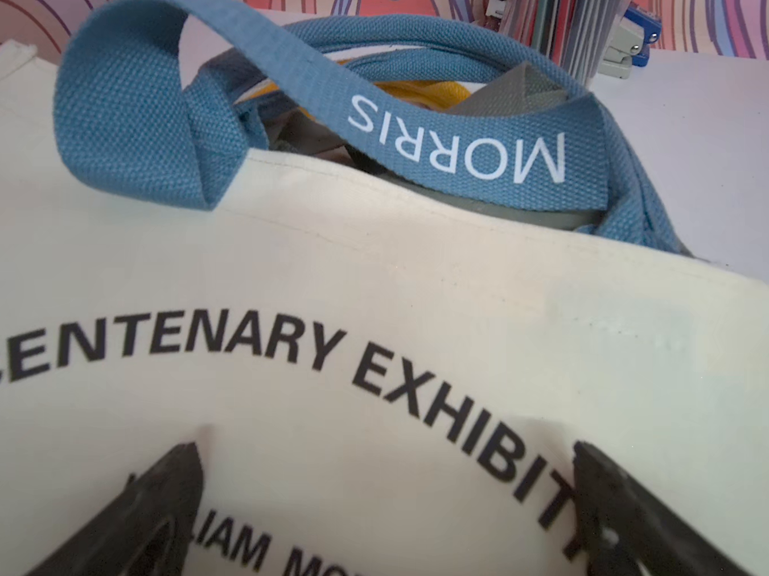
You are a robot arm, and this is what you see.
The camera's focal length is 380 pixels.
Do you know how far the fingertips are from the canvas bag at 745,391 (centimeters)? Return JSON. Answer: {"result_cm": 10.0}
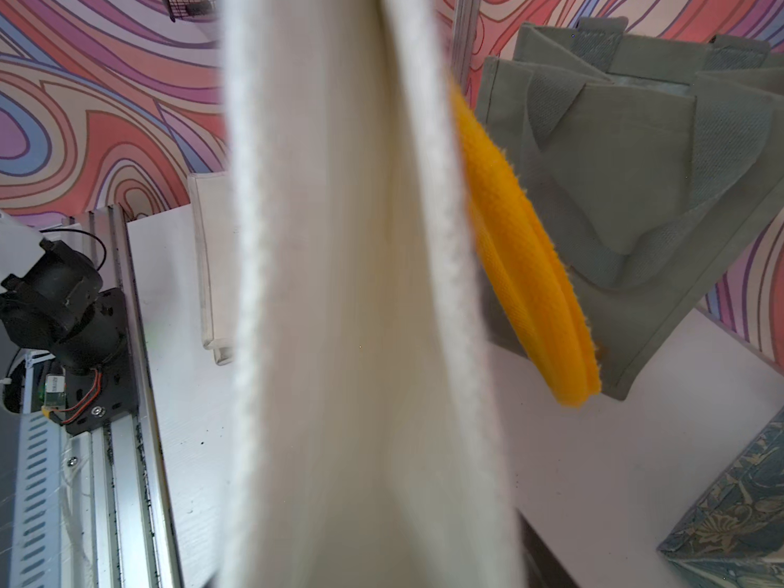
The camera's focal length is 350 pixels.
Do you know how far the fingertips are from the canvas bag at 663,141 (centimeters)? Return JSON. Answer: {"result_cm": 32.6}
